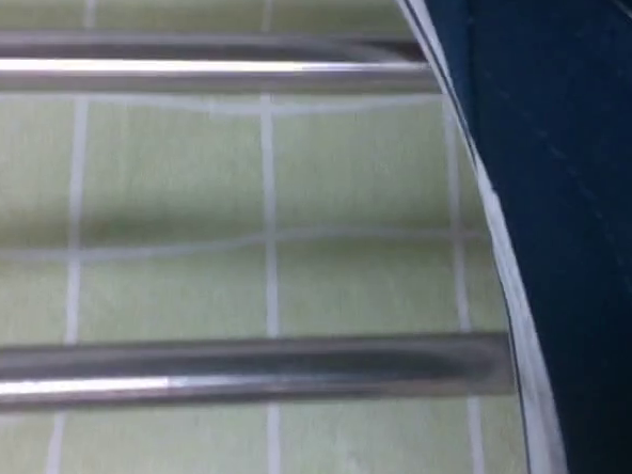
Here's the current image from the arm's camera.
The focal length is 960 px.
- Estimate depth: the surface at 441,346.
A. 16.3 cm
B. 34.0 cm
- A
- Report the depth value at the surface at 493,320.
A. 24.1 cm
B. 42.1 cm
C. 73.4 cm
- A
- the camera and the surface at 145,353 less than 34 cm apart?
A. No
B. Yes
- B
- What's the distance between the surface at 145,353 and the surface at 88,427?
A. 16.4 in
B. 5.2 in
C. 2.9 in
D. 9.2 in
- C
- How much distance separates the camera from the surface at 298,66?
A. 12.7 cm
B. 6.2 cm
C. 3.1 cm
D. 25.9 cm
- D
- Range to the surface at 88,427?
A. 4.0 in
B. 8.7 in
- B
